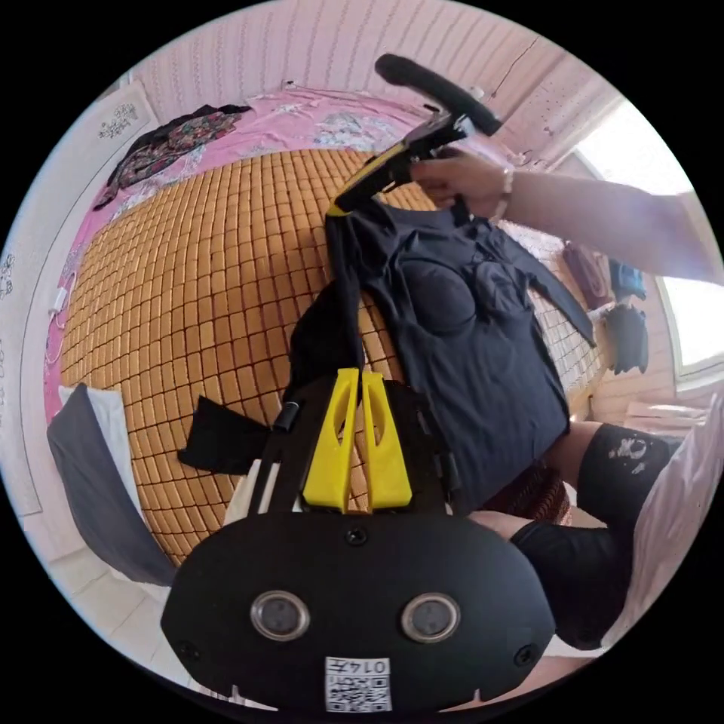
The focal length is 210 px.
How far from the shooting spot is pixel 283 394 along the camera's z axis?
33.4 centimetres

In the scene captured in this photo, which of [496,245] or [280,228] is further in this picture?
[496,245]

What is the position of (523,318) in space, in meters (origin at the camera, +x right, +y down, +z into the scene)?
(0.450, -0.145, 0.495)

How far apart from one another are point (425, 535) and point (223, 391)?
14.99 inches

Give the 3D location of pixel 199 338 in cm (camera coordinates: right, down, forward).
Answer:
(-31.1, -5.8, 32.6)

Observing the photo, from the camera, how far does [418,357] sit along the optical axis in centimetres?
39.7

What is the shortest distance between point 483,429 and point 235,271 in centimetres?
62.4

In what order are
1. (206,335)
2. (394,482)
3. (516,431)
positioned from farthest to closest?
(516,431), (206,335), (394,482)

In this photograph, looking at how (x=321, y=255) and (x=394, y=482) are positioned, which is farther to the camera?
(x=321, y=255)

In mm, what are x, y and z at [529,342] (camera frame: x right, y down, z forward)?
(471, -80, 499)

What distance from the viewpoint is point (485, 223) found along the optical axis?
53.9 centimetres

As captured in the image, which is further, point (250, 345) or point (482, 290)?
point (482, 290)

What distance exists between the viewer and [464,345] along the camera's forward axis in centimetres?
43.1

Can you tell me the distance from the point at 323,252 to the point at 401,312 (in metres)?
0.21

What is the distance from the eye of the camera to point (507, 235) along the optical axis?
587 mm

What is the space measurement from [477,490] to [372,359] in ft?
1.23

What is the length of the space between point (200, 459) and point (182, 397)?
0.380ft

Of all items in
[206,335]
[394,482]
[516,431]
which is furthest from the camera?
[516,431]

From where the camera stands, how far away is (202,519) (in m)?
0.27

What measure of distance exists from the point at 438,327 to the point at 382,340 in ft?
0.40

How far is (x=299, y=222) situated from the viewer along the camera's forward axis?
40.9 centimetres

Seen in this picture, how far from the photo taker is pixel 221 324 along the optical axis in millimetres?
340

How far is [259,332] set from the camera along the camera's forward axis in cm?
35.6
